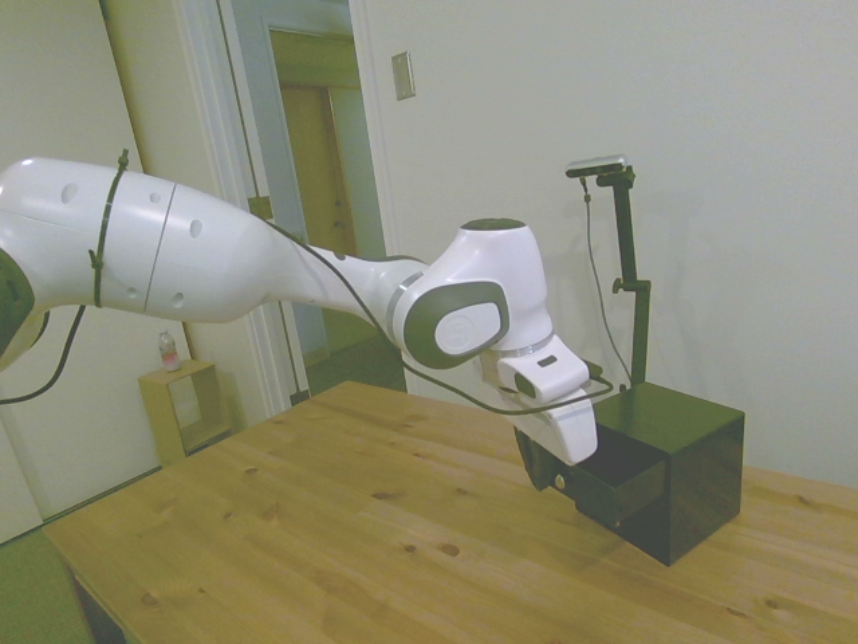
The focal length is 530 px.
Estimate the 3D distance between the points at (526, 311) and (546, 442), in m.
0.149
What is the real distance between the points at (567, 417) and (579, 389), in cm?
3.5
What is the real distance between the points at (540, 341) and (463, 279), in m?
0.116
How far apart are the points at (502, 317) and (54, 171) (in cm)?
37.6
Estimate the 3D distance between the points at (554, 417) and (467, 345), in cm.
11.7
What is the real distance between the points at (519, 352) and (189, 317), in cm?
31.7
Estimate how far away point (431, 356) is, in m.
0.505
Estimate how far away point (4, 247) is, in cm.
34.7
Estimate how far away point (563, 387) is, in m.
0.528
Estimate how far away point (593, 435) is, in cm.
54.6
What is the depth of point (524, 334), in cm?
55.1
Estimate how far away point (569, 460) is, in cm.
54.9
